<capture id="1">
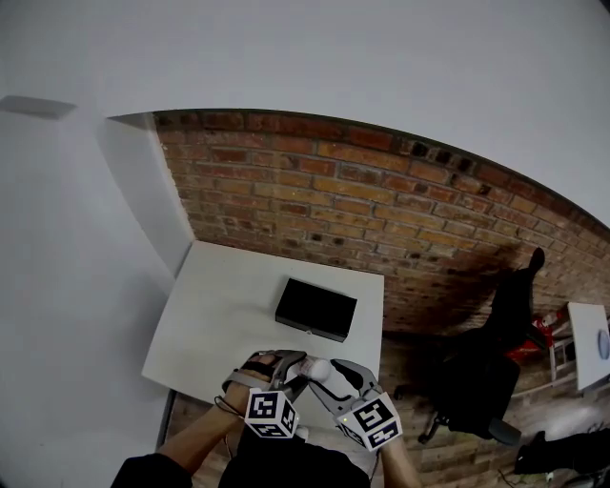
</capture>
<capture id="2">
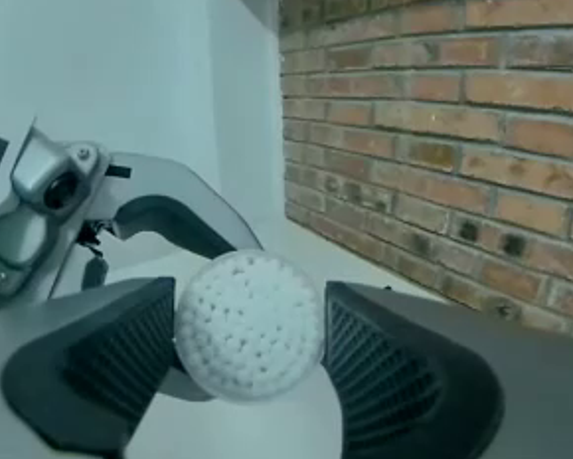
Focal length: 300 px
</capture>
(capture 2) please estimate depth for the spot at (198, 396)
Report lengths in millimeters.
roughly 147 millimeters

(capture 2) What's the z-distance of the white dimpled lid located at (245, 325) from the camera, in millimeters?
roughly 86 millimeters

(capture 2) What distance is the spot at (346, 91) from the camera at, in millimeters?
roughly 581 millimeters

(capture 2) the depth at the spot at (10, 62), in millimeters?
roughly 446 millimeters

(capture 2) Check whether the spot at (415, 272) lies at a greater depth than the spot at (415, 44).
yes

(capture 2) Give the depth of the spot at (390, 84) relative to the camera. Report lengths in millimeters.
roughly 500 millimeters

